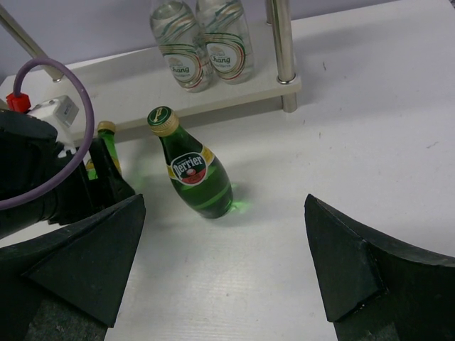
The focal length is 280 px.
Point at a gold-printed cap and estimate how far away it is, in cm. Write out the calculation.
Pixel: (161, 118)
Endpoints: (155, 108), (170, 134)
Size in pixels = sqrt((170 - 155)^2 + (134 - 108)^2) = 30 px
True size ≈ 2.9 cm
Depth = focal length * true size / size in pixels = 280 * 2.9 / 30 = 27.1 cm
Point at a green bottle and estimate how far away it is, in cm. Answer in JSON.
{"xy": [106, 128], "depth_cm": 43.5}
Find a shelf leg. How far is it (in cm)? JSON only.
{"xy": [280, 13], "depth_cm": 33.4}
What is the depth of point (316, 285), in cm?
32.3
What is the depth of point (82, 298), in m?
0.090
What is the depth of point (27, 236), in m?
0.464
